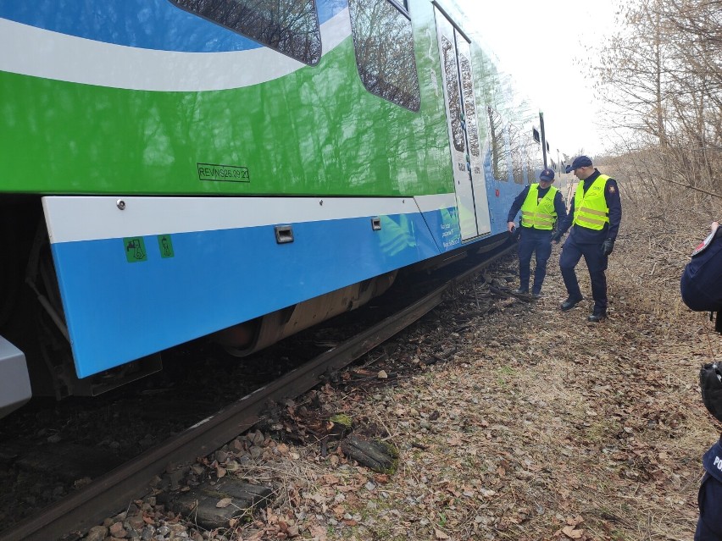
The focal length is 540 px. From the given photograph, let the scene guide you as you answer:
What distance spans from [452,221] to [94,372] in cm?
448

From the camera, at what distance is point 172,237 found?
2.37 meters

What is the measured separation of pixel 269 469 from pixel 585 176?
5.49 meters

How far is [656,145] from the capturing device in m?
14.1

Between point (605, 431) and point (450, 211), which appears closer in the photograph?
point (605, 431)

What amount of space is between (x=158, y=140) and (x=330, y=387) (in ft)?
8.19

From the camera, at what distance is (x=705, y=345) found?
5.33 metres

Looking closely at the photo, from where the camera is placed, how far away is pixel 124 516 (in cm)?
256

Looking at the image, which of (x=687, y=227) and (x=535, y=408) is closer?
(x=535, y=408)

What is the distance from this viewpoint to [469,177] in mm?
6902

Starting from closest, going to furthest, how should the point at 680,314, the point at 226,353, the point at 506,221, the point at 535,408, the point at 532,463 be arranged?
the point at 532,463 → the point at 535,408 → the point at 226,353 → the point at 680,314 → the point at 506,221

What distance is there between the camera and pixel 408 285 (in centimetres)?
808

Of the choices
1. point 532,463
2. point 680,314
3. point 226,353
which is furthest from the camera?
point 680,314

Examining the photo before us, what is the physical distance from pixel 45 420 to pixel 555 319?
17.9 ft

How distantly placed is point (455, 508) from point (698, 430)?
203 centimetres

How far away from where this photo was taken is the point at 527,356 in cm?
520

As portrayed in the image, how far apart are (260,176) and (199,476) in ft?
5.48

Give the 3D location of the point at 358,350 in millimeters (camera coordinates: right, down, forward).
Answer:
(-27, 723, 4875)

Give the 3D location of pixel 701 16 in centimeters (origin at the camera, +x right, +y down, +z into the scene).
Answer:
(558, -417, 881)

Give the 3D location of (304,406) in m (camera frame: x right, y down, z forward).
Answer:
(-0.40, 0.97, 3.80)

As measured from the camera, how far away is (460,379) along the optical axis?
15.0ft

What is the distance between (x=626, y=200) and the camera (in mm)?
17969

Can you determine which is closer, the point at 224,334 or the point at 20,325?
the point at 20,325
